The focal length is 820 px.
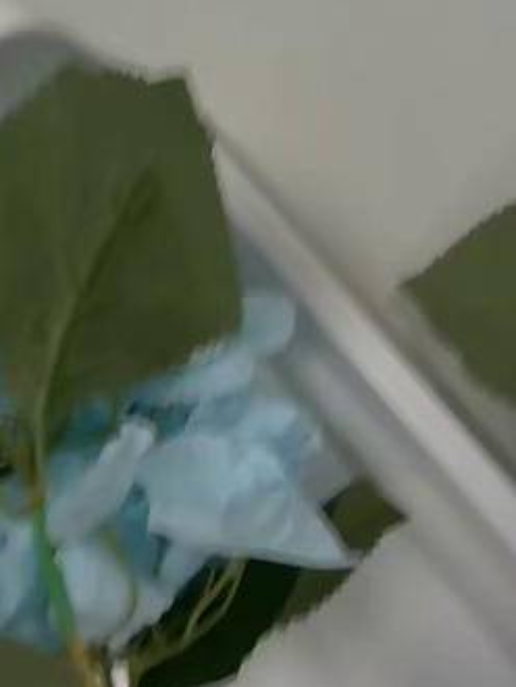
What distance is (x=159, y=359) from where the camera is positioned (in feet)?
0.727

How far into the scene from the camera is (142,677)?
22.8 centimetres

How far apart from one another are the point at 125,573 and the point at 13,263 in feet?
0.283

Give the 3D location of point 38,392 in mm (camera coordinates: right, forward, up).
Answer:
(-59, 217, -13)

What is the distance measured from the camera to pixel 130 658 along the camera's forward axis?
8.96 inches

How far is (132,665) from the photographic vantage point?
22.8 centimetres

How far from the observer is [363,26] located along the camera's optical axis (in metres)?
0.344

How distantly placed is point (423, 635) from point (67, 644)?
13.3cm

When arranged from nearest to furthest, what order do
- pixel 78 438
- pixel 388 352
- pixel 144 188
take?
pixel 144 188
pixel 78 438
pixel 388 352

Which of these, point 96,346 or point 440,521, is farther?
point 440,521

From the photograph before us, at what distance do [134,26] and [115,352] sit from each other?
0.645ft

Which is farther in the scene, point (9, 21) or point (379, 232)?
point (379, 232)

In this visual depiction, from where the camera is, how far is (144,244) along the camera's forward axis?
210mm

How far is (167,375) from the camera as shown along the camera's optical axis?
0.758 feet

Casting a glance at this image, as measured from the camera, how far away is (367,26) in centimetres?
34.4

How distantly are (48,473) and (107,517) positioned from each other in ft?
0.072

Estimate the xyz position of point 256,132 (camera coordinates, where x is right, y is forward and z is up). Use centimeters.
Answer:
(-0.1, 33.9, 8.9)

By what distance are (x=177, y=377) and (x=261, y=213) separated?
84 millimetres

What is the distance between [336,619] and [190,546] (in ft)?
0.302

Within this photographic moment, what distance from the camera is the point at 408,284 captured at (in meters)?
0.314

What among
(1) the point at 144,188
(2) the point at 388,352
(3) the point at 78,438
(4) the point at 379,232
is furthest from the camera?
(4) the point at 379,232

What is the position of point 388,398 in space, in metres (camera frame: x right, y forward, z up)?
(0.042, 0.272, -0.018)

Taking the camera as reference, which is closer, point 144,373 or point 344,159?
point 144,373
